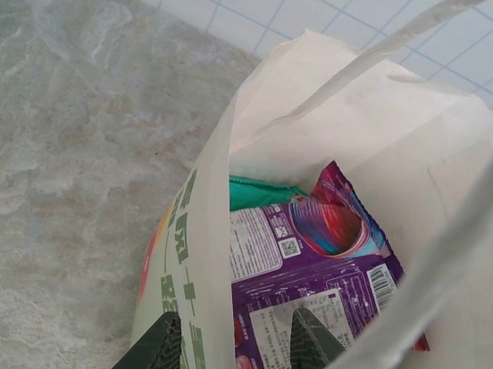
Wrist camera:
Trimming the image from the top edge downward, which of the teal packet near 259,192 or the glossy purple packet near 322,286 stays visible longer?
the glossy purple packet
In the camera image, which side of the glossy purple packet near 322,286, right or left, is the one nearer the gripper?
left
